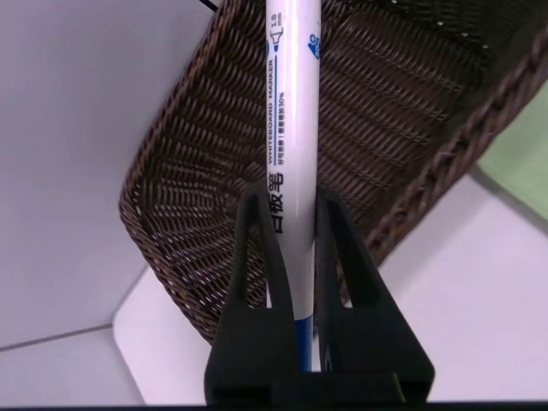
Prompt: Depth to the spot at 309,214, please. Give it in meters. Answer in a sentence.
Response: The distance from the camera to the spot at 309,214 is 0.123 meters.

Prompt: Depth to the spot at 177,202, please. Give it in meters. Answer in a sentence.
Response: The distance from the camera to the spot at 177,202 is 0.335 meters.

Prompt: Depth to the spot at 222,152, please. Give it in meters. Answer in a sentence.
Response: The distance from the camera to the spot at 222,152 is 0.337 meters.

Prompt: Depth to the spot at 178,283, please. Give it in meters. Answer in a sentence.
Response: The distance from the camera to the spot at 178,283 is 0.277 meters.

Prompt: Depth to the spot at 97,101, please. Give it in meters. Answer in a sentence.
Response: The distance from the camera to the spot at 97,101 is 0.264 meters.

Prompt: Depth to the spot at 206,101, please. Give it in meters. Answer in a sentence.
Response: The distance from the camera to the spot at 206,101 is 0.294 meters.

